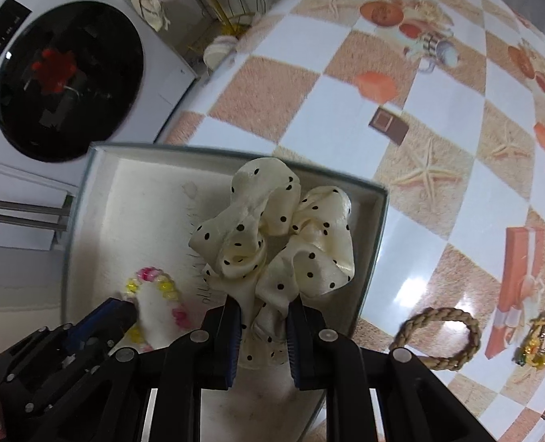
distance from camera to the point at (466, 302)?
a: 11.5 centimetres b: 5.9 centimetres
Answer: a
How far is the point at (60, 238) from me, looking through this camera?
a: 14.4 centimetres b: 30.7 centimetres c: 65.7 centimetres
Answer: c
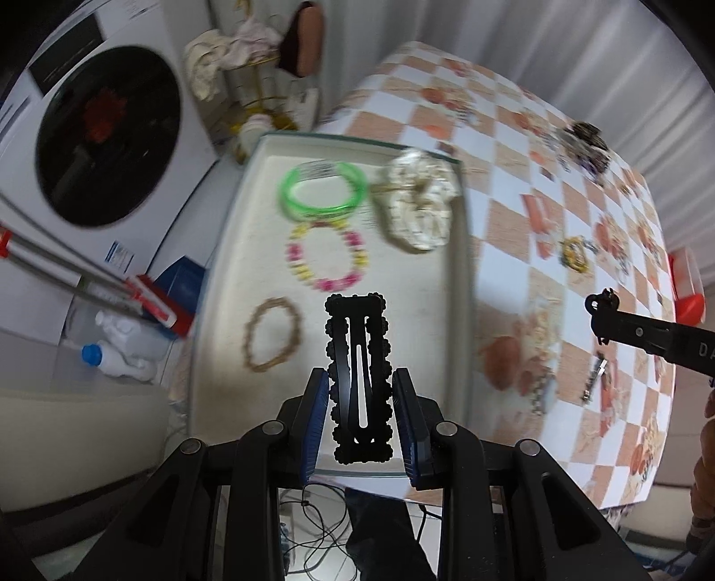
distance from camera to the point at (553, 336)?
a: 24.7 centimetres b: 15.2 centimetres c: 40.2 centimetres d: 65.2 centimetres
Answer: a
How far is the point at (416, 90) from me, looking through this camera?
a: 33.0 centimetres b: 47.5 centimetres
Answer: a
